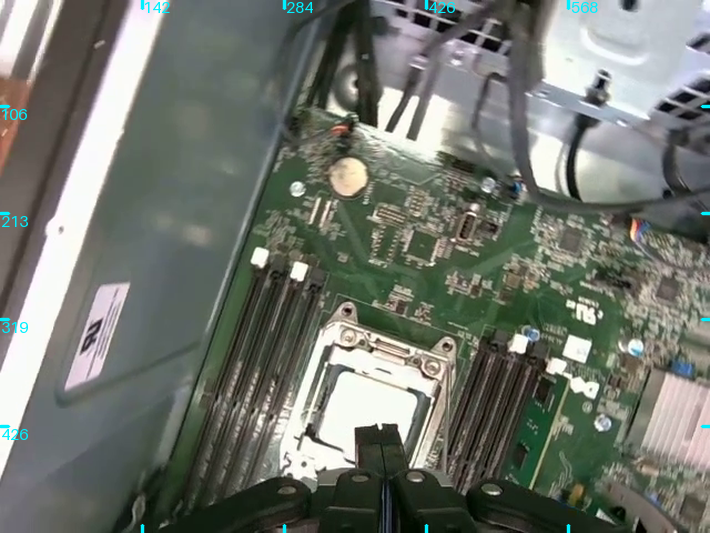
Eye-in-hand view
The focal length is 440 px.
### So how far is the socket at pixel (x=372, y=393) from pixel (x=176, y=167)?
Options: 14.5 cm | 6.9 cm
14.5 cm

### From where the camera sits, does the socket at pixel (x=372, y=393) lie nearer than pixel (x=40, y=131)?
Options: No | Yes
No

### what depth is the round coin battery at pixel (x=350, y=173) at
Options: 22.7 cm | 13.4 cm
22.7 cm

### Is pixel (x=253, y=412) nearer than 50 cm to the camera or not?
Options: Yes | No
Yes

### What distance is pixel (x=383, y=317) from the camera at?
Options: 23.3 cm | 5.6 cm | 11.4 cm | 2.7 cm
23.3 cm

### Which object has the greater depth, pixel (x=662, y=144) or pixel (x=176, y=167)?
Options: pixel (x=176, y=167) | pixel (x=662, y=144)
pixel (x=662, y=144)

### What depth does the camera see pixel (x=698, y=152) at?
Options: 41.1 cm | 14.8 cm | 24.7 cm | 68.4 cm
24.7 cm

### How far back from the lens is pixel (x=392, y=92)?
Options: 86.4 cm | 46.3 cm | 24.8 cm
24.8 cm

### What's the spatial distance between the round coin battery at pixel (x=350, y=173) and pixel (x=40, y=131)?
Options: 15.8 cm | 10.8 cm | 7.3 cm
15.8 cm

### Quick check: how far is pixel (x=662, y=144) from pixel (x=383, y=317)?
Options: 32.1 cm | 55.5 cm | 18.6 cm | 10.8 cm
18.6 cm

